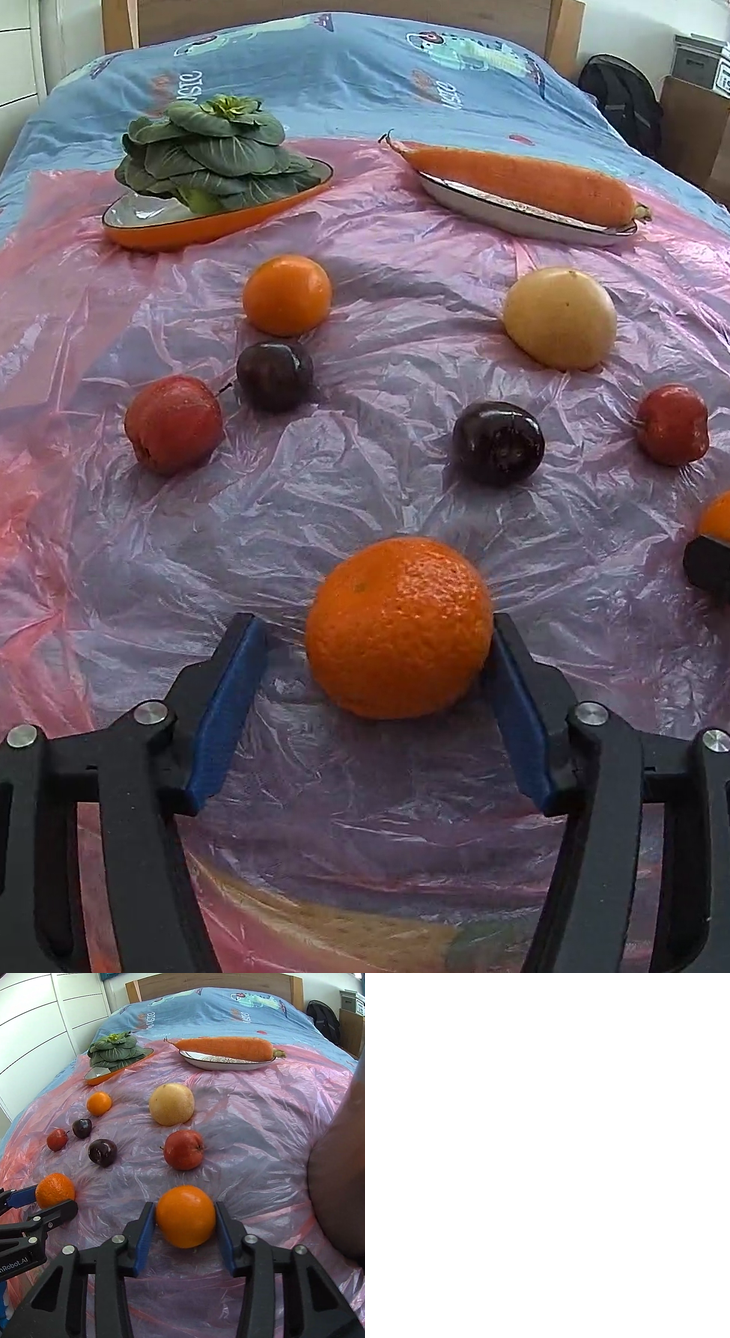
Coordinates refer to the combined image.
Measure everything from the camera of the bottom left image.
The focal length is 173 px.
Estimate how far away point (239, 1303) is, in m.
0.074
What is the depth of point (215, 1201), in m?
0.121
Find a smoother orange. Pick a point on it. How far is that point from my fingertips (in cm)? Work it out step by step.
Where the fingertips would meet: pixel (185, 1209), depth ≈ 12.9 cm
Smoother orange: pixel (186, 1216), depth ≈ 9.4 cm
Ahead = object depth - fingertip depth = 9.4 - 12.9 = -3.5 cm
Right of the fingertips ≈ 0.0 cm
Down from the fingertips ≈ -0.6 cm
Distance = √(ahead² + right² + down²) = √((-3.5)² + 0.0² + (-0.6)²) = 3.6 cm
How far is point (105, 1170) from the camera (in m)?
0.155
